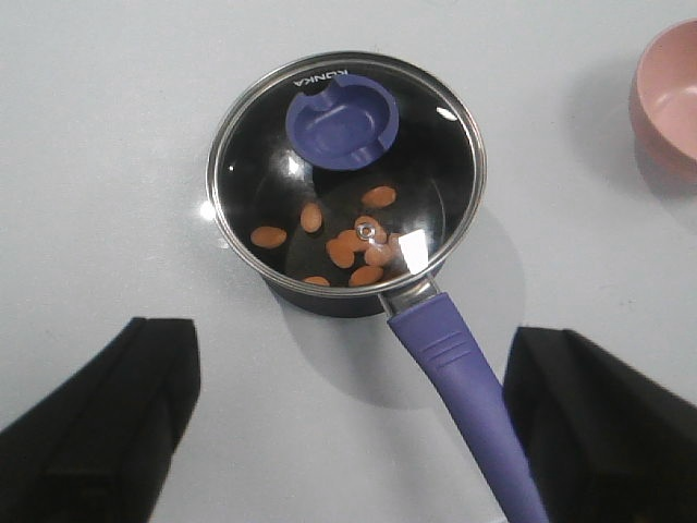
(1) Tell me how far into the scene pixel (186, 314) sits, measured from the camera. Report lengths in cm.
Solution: Approx. 39 cm.
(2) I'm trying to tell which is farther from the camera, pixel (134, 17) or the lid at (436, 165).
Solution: Pixel (134, 17).
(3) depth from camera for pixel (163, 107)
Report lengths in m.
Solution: Approx. 0.46 m.
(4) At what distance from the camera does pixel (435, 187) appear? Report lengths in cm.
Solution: Approx. 38 cm.
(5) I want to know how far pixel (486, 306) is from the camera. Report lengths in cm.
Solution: Approx. 38 cm.
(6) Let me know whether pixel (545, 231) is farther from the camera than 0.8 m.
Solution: Nope.
